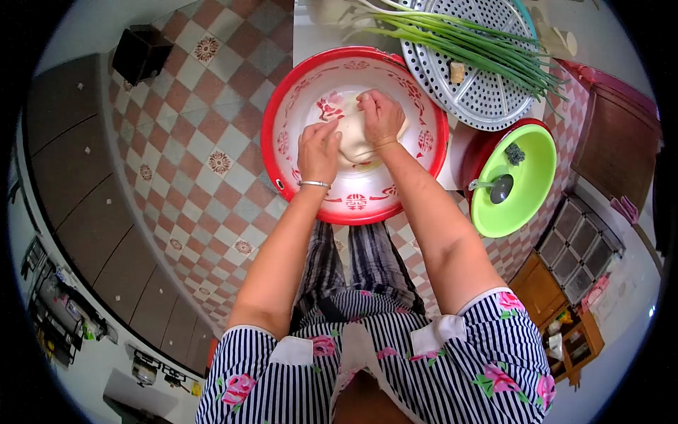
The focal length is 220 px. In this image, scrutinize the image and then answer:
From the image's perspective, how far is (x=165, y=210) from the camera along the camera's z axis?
3.506ft

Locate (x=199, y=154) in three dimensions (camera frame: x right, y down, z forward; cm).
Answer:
(-73.4, -24.1, 95.0)

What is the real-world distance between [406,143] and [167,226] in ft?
5.019

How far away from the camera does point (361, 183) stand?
1.727 feet

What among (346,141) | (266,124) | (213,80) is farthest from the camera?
(213,80)

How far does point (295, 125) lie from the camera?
443 mm

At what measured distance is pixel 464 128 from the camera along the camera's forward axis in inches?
19.07

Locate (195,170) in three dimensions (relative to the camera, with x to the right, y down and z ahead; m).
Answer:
(-0.784, -0.163, 0.988)

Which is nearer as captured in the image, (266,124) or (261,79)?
(266,124)

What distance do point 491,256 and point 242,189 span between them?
6.972 ft

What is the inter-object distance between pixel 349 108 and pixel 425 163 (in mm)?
205

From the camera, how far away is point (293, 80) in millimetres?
318

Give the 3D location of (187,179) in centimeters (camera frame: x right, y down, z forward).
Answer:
(-86.0, -11.8, 100.0)

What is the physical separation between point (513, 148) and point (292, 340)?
2.169 ft

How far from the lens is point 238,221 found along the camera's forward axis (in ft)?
3.874

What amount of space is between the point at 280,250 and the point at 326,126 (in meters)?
0.237

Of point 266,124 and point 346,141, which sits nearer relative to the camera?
point 266,124

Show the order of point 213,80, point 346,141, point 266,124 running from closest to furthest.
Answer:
point 266,124 < point 346,141 < point 213,80

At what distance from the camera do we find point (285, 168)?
1.414 ft

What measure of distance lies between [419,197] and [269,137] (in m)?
0.279

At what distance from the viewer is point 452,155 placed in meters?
0.524

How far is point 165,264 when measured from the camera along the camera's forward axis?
54.42 inches
